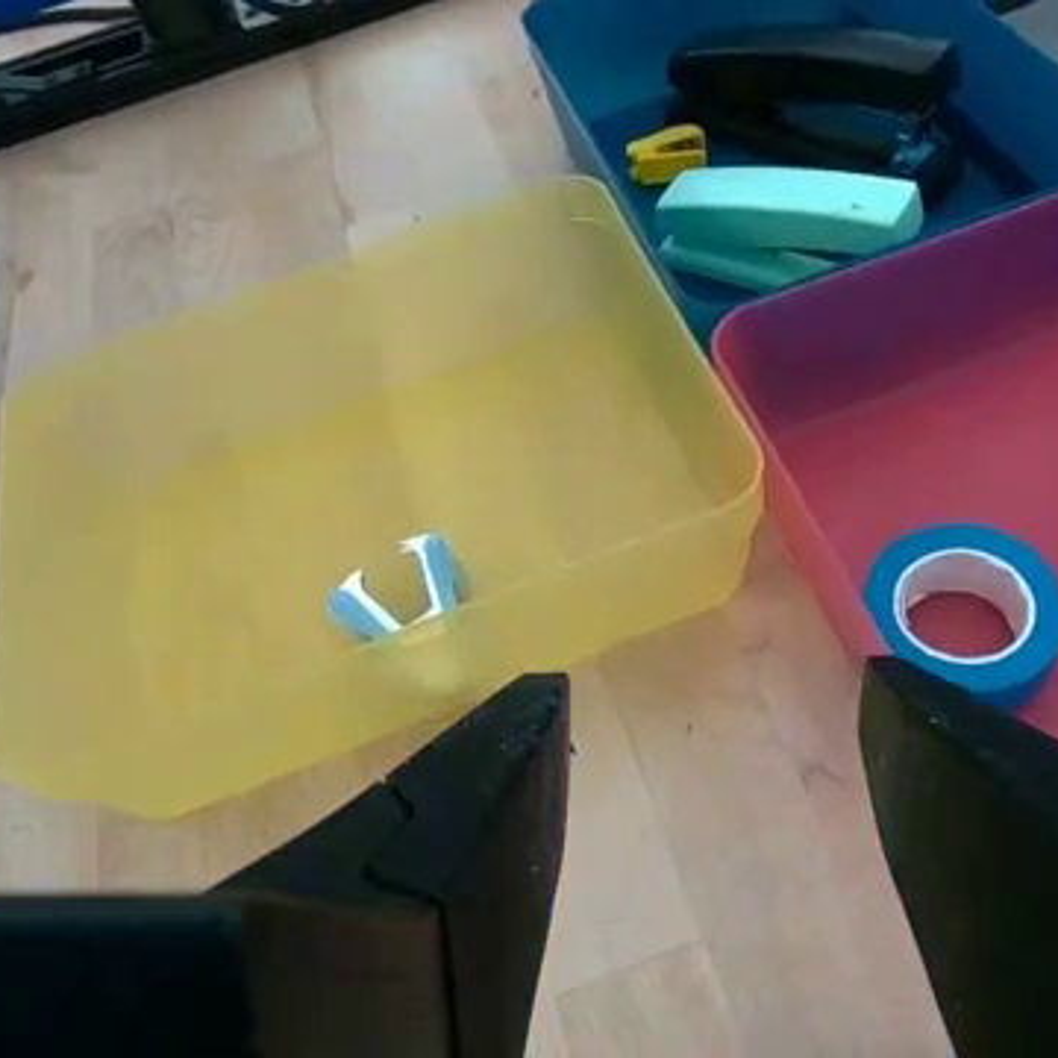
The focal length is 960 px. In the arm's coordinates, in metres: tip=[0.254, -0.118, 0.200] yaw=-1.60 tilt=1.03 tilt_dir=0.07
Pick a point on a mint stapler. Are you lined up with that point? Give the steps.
Mint stapler: pixel (789, 204)
Going straight down, the gripper lands at: (773, 1039)
Offset right in the picture ≈ 0.035 m
Offset up in the picture ≈ 0.289 m
Picture right, in the arm's axes = (cos(yaw), sin(yaw)) = (cos(-1.60), sin(-1.60)) = (-0.029, -1.000)
Picture up, in the arm's axes = (-sin(yaw), cos(yaw)) = (1.000, -0.029)
Move = offset right * picture right + offset up * picture up = 0.035 * (-0.029, -1.000) + 0.289 * (1.000, -0.029) = (0.288, -0.043) m
Goal = tip + move = (0.254, -0.118) + (0.288, -0.043) = (0.542, -0.161) m
Distance to move = sqrt(0.288^2 + (-0.043)^2) = 0.291 m
Lined up (within 0.02 m)? 0.291 >= 0.02, so no
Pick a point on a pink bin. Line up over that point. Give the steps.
Pink bin: pixel (968, 442)
Going straight down, the gripper lands at: (773, 1039)
Offset right in the picture ≈ 0.093 m
Offset up in the picture ≈ 0.201 m
Picture right, in the arm's axes = (cos(yaw), sin(yaw)) = (cos(-1.60), sin(-1.60)) = (-0.029, -1.000)
Picture up, in the arm's axes = (-sin(yaw), cos(yaw)) = (1.000, -0.029)
Move = offset right * picture right + offset up * picture up = 0.093 * (-0.029, -1.000) + 0.201 * (1.000, -0.029) = (0.198, -0.099) m
Goal = tip + move = (0.254, -0.118) + (0.198, -0.099) = (0.452, -0.217) m
Distance to move = sqrt(0.198^2 + (-0.099)^2) = 0.221 m
Already lined up (within 0.02 m)? 0.221 >= 0.02, so no
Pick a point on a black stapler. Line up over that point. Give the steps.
Black stapler: pixel (809, 86)
Going straight down, the gripper lands at: (773, 1039)
Offset right in the picture ≈ 0.054 m
Offset up in the picture ≈ 0.379 m
Picture right, in the arm's axes = (cos(yaw), sin(yaw)) = (cos(-1.60), sin(-1.60)) = (-0.029, -1.000)
Picture up, in the arm's axes = (-sin(yaw), cos(yaw)) = (1.000, -0.029)
Move = offset right * picture right + offset up * picture up = 0.054 * (-0.029, -1.000) + 0.379 * (1.000, -0.029) = (0.377, -0.065) m
Goal = tip + move = (0.254, -0.118) + (0.377, -0.065) = (0.631, -0.183) m
Distance to move = sqrt(0.377^2 + (-0.065)^2) = 0.383 m
Already lined up (within 0.02 m)? 0.383 >= 0.02, so no
